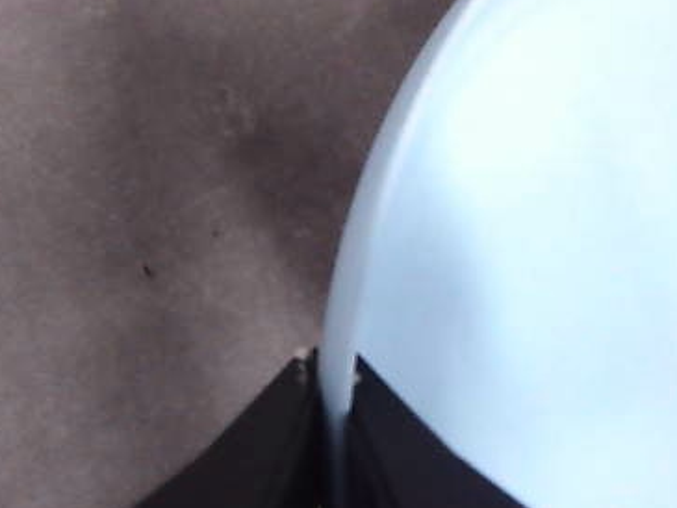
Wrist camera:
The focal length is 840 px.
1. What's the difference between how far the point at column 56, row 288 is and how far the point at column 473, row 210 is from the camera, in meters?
0.155 meters
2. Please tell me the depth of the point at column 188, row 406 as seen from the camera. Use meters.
0.308 meters
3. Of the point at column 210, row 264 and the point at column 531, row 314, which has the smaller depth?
the point at column 531, row 314
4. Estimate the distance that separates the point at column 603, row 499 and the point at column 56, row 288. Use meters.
0.212 meters
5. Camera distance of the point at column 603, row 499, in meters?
0.182 meters
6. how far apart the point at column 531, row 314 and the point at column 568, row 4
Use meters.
0.062 meters
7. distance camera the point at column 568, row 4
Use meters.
0.165 meters
